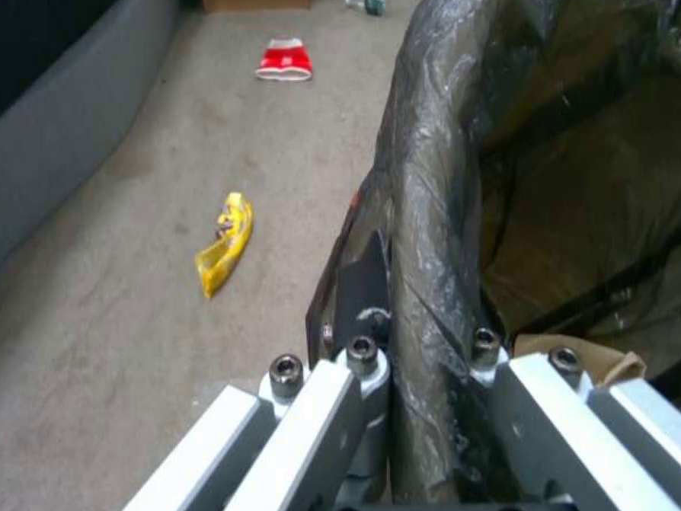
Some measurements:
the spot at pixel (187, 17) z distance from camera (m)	1.423
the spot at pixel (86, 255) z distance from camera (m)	0.741
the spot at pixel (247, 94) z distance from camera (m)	1.084
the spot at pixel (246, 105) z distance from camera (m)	1.051
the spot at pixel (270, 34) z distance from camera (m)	1.319
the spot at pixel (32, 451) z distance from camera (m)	0.527
